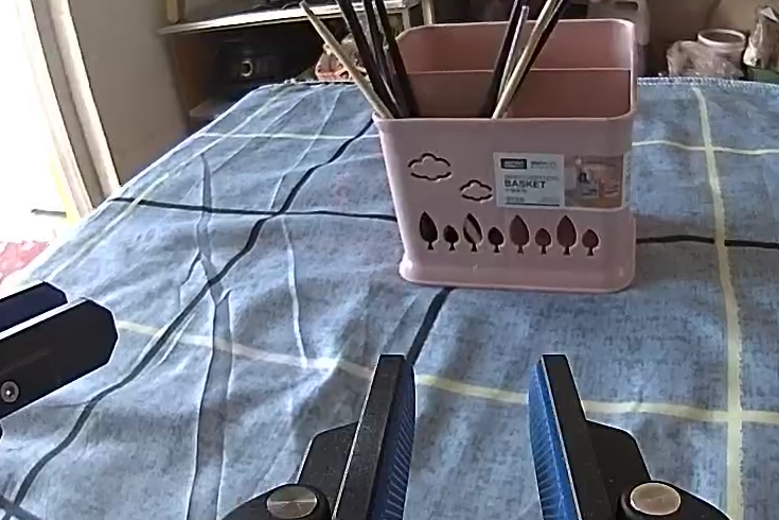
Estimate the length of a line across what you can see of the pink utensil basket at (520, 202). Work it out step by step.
Real size ≈ 13.9 cm
Edge pixels: (382, 153), (628, 156)
Apparent size = √((628 - 382)² + (156 - 153)²) = 246 px
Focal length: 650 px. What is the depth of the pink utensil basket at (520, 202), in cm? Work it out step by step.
Depth = focal length × real size / apparent size = 650 × 13.9 / 246 = 36.7 cm
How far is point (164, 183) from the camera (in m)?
0.578
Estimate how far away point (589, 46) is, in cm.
40.3
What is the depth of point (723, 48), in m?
1.515
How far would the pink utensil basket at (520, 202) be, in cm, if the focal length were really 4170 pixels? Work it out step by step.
Depth = focal length × real size / apparent size = 4170 × 13.9 / 246 = 235.6 cm
